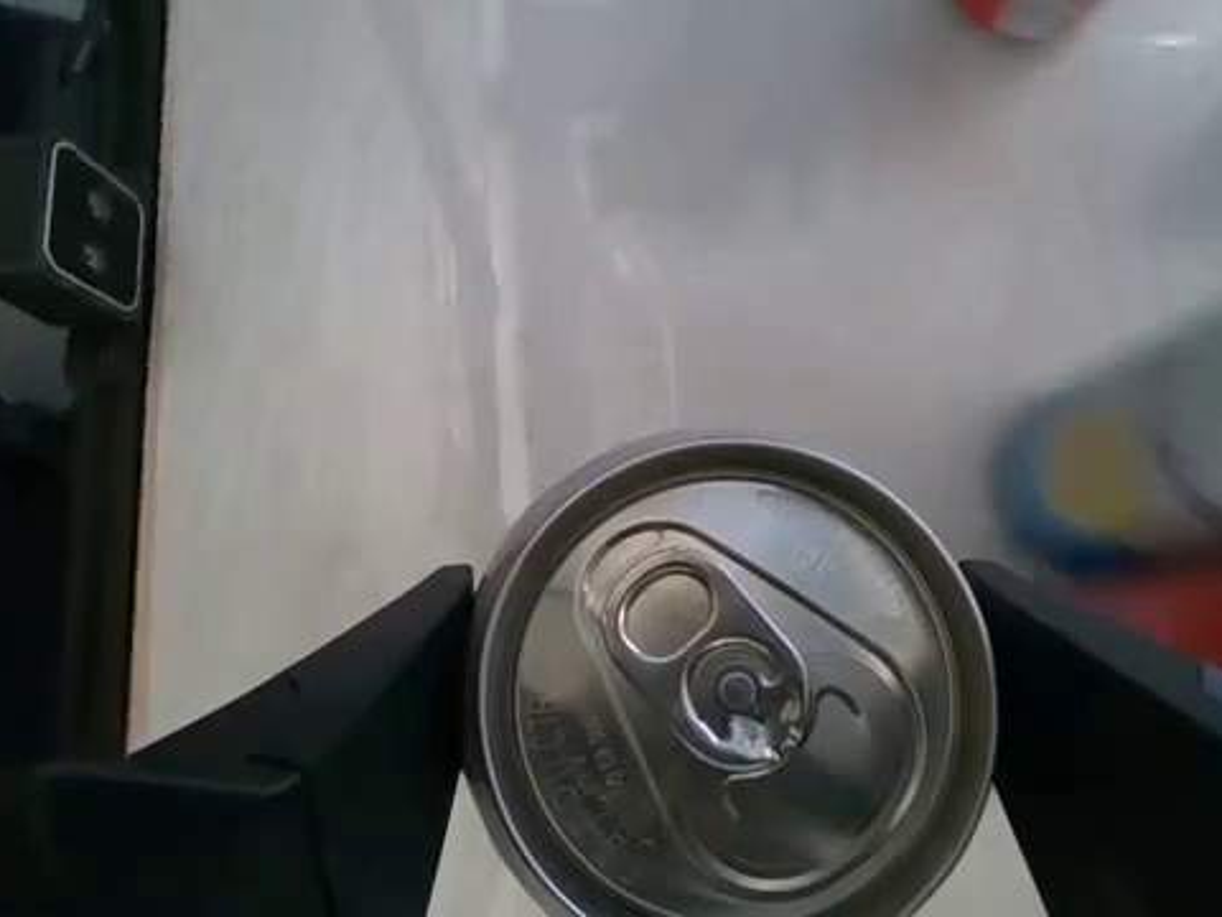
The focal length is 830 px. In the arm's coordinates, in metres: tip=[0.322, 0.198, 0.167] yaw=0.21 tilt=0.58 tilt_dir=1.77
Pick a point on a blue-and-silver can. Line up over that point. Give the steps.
Blue-and-silver can: at (734, 676)
Going straight down, the gripper lands at: (716, 601)
Error right in the picture: about -0.001 m
Error up in the picture: about -0.009 m
Picture right, in the arm's axes = (cos(yaw), sin(yaw)) = (cos(0.21), sin(0.21)) = (0.978, 0.208)
Picture up, in the arm's axes = (-sin(yaw), cos(yaw)) = (-0.208, 0.978)
Move = error right * picture right + error up * picture up = -0.001 * (0.978, 0.208) + (-0.009) * (-0.208, 0.978) = (0.001, -0.009) m
New position = tip + move = (0.322, 0.198) + (0.001, -0.009) = (0.323, 0.189) m
Distance to move = sqrt(0.001^2 + (-0.009)^2) = 0.009 m
Lined up already (within 0.02 m)? 0.009 < 0.02, so yes
